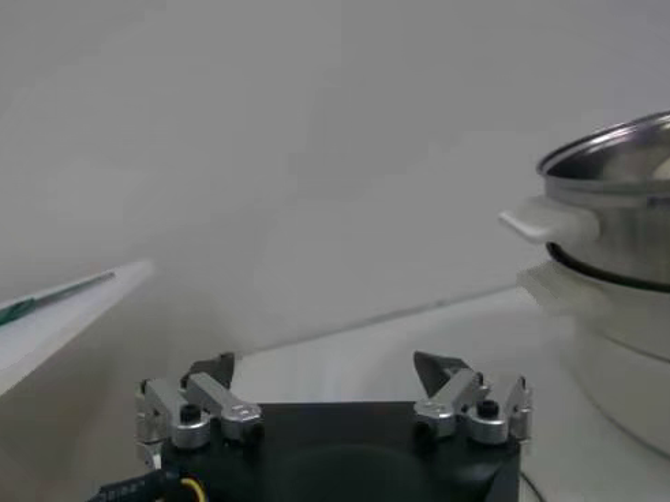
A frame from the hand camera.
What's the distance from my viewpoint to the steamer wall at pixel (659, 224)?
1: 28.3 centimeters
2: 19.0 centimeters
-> 1
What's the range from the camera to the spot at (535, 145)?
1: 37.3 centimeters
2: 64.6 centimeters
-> 2
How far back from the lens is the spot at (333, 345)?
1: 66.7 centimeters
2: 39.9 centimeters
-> 1
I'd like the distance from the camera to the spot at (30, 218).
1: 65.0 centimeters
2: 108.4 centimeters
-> 1
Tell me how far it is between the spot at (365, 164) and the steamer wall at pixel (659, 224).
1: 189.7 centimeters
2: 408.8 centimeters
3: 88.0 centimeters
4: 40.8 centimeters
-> 4
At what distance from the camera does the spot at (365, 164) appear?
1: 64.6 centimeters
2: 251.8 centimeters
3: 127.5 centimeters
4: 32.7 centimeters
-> 1
